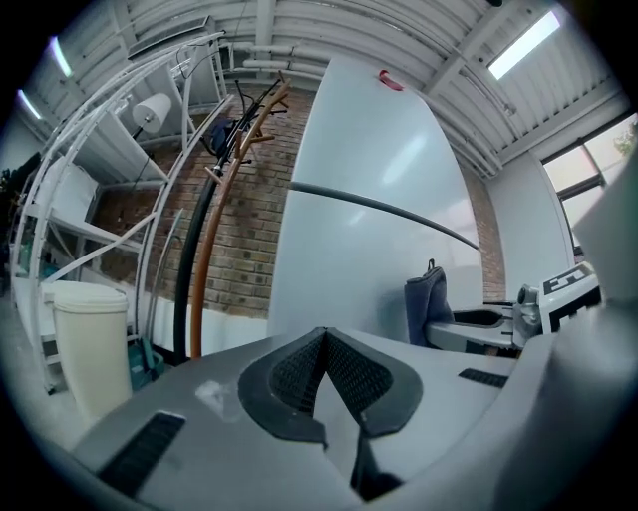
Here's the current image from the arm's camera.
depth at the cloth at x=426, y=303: 15 cm.
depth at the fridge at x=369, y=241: 20 cm.
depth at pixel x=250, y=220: 77 cm.
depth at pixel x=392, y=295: 19 cm.
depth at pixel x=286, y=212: 18 cm.
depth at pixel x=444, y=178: 30 cm.
